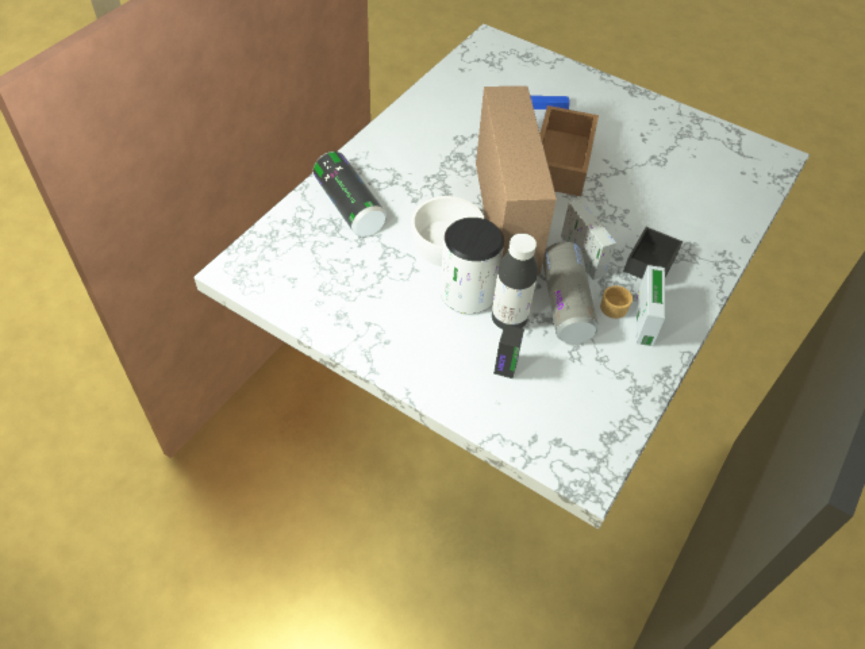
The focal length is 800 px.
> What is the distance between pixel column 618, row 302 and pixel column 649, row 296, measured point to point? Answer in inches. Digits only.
2.7
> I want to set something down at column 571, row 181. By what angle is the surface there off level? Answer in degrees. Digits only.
90
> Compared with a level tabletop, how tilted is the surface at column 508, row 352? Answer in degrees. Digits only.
89
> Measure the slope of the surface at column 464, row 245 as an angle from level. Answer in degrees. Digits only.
1
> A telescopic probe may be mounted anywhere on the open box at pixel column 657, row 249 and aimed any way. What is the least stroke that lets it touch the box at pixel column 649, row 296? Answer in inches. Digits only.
0.9
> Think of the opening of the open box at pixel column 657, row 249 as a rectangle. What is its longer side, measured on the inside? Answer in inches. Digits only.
2.5
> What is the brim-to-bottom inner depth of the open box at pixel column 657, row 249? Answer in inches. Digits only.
0.9
